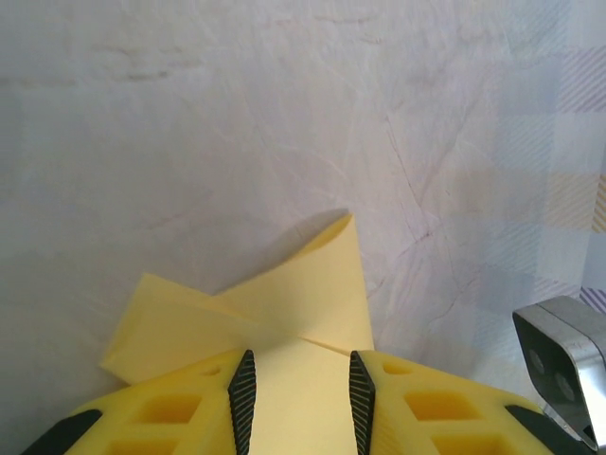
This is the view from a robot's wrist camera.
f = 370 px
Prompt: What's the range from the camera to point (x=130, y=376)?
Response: 0.075 metres

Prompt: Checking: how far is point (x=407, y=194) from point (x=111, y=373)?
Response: 0.112 metres

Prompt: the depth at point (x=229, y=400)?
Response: 0.067 metres

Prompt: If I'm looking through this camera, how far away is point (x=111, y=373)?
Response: 0.072 metres

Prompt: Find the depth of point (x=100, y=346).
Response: 0.070 metres

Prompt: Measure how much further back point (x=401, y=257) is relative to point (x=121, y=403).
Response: 0.081 metres

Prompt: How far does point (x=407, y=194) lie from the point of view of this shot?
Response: 0.141 metres

